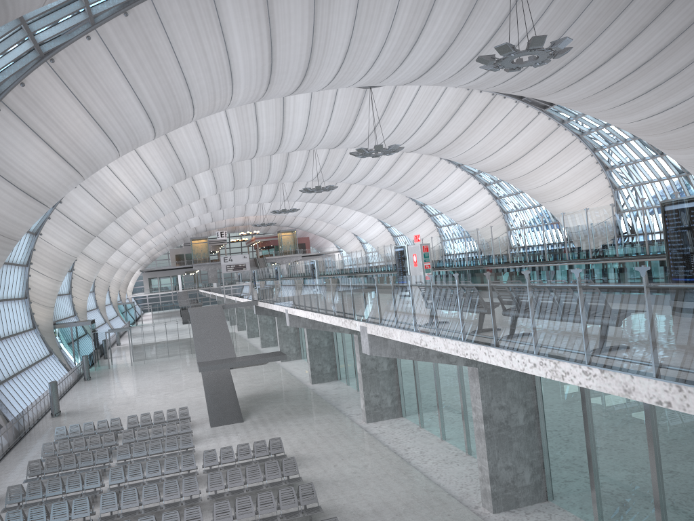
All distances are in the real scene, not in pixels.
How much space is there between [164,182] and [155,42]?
2308 centimetres

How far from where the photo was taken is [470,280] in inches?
351

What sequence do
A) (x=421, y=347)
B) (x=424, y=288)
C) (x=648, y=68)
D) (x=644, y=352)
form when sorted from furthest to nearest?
(x=648, y=68) → (x=421, y=347) → (x=424, y=288) → (x=644, y=352)

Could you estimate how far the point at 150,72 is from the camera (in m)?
25.4

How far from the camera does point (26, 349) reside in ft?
128

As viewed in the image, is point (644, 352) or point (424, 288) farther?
point (424, 288)

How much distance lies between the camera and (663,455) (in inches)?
449

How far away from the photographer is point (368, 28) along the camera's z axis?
28.5 m

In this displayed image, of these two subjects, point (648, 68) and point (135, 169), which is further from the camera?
point (135, 169)

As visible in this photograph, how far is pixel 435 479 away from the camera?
1745cm

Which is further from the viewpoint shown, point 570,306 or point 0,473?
point 0,473

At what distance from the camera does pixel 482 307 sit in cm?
864

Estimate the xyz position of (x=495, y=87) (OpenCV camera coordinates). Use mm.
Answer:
(9470, -11031, 38436)

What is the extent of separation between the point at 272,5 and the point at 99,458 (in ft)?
62.5

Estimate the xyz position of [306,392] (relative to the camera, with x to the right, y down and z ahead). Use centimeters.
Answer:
(-211, 689, 3140)

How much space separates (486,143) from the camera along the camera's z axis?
5231 cm

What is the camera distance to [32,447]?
2581cm

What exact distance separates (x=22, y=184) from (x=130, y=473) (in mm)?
14084

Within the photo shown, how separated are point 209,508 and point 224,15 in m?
18.9

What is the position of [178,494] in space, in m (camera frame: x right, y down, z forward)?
(-4.67, 6.47, 16.66)

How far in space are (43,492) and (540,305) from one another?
17.3 meters

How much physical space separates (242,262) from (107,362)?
22.7 metres

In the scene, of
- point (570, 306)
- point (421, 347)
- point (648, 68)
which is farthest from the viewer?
point (648, 68)
